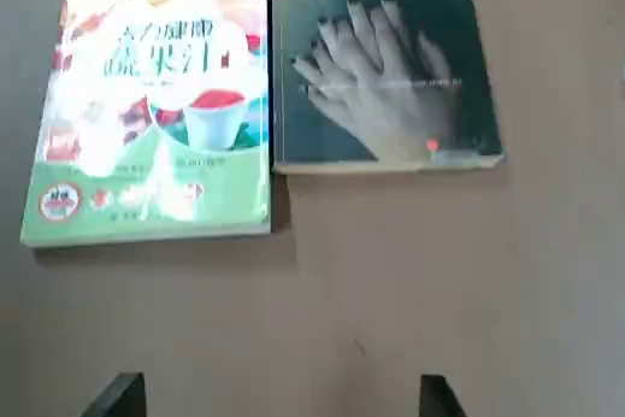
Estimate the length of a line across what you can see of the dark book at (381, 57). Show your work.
Physical size: about 15.9 cm
Opposite edges: (275, 64), (481, 52)
Apparent size = sqrt((481 - 275)^2 + (64 - 52)^2) = 206 px
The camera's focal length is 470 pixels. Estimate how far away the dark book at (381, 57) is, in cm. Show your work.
Distance = focal length * physical size / apparent size = 470 * 15.9 / 206 = 36.3 cm
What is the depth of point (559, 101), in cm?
35.4
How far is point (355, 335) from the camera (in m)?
0.298
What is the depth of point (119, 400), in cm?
12.2
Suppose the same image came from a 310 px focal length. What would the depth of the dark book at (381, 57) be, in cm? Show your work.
Distance = focal length * physical size / apparent size = 310 * 15.9 / 206 = 23.9 cm
